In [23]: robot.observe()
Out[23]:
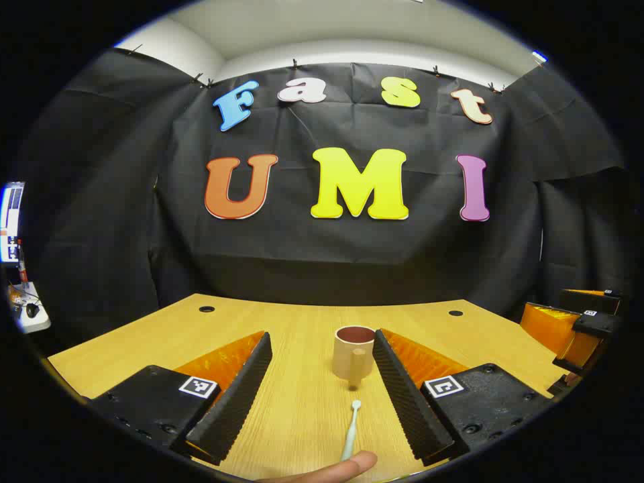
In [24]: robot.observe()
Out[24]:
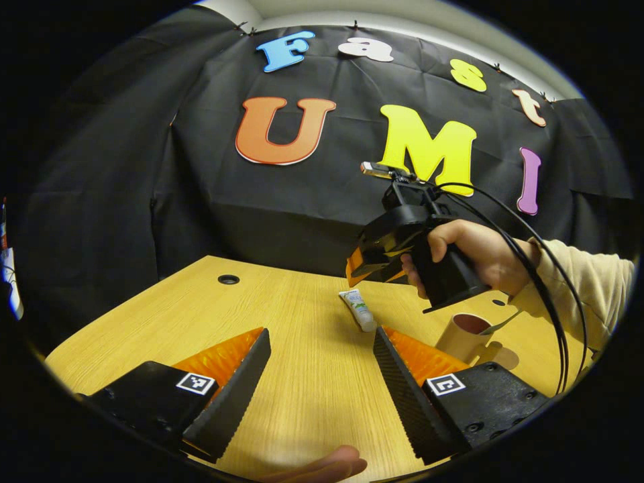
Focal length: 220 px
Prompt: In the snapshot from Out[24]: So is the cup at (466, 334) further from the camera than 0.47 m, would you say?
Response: nope

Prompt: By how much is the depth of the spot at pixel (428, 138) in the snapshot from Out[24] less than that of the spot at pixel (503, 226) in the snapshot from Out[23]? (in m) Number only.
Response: 0.099

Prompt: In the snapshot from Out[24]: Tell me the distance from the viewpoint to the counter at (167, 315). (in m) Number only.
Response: 0.264

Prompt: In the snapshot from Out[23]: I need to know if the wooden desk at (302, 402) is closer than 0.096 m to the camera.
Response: nope

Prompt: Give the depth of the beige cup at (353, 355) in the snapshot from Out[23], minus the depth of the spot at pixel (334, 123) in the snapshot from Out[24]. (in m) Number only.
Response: -0.297

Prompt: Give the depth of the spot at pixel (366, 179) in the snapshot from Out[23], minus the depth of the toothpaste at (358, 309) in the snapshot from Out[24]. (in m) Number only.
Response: 0.318

